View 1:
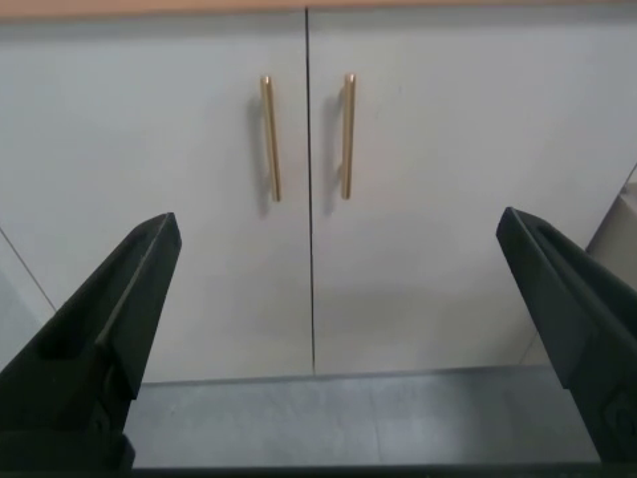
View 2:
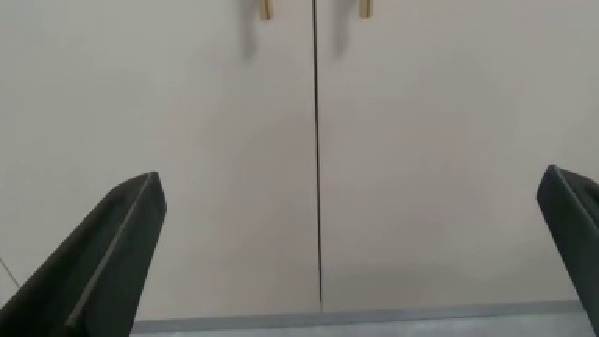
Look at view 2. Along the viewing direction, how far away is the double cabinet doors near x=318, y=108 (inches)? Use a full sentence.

The range from the camera to the double cabinet doors near x=318, y=108 is 19.5 inches.

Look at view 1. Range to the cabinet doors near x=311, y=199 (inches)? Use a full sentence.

The estimated depth of the cabinet doors near x=311, y=199 from the camera is 20.8 inches.

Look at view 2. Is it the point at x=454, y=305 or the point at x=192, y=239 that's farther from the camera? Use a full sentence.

Of the point at x=454, y=305 and the point at x=192, y=239, the more distant from the viewpoint is the point at x=454, y=305.

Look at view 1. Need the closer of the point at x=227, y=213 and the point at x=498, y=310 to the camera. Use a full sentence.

When the point at x=227, y=213 and the point at x=498, y=310 are compared by distance to the camera, the closer is the point at x=227, y=213.

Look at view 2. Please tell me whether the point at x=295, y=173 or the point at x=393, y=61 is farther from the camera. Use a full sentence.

Checking the point at x=295, y=173 against the point at x=393, y=61, the farther from the camera turns out to be the point at x=295, y=173.

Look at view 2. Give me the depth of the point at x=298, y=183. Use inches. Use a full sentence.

The z-distance from the camera to the point at x=298, y=183 is 21.9 inches.

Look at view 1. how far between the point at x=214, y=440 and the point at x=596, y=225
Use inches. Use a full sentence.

The distance from the point at x=214, y=440 to the point at x=596, y=225 is 29.4 inches.

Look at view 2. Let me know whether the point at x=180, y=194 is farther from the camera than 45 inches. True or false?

false

